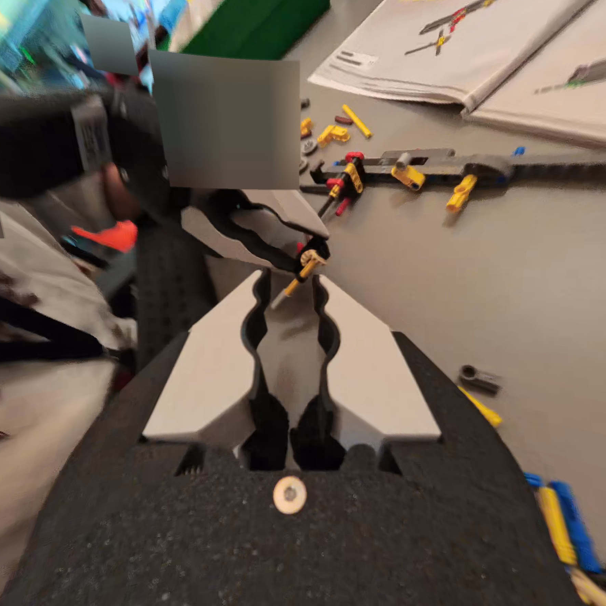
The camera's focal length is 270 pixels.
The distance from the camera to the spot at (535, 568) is 45 mm.
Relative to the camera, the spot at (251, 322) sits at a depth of 100 mm.
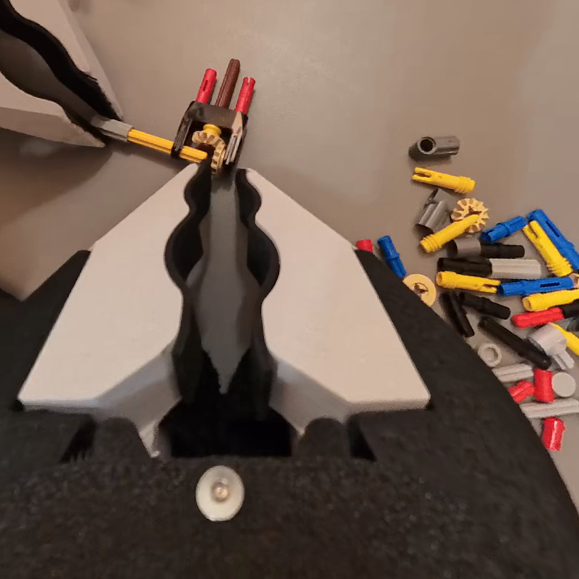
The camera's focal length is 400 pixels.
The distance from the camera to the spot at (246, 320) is 155 mm.
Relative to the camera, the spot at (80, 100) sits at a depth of 144 mm.
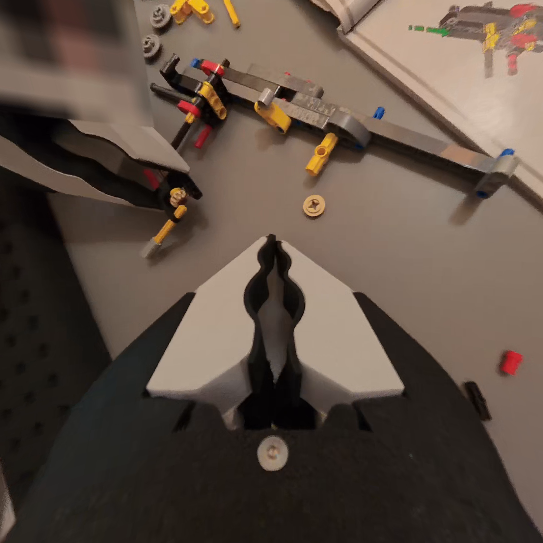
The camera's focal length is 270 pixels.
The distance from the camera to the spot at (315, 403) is 71 mm.
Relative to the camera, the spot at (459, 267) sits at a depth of 130 mm.
